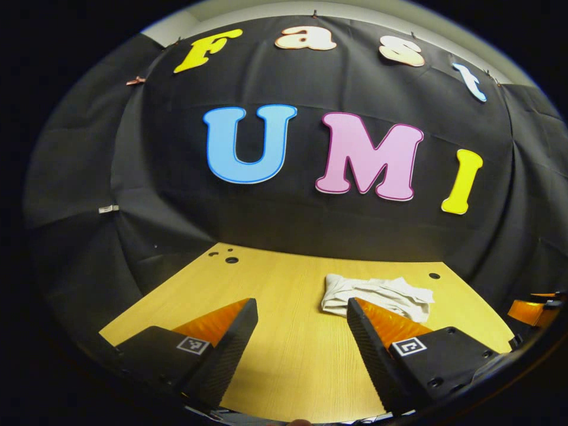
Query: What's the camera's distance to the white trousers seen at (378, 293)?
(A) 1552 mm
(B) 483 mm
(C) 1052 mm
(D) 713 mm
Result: (B)
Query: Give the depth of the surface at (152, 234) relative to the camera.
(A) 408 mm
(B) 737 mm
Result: (B)
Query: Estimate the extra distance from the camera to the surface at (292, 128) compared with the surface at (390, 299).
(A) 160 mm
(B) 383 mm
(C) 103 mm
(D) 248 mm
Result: (C)
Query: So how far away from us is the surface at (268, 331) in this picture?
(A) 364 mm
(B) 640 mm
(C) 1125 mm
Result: (A)
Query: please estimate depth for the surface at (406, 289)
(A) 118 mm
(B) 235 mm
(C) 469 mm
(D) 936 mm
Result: (C)
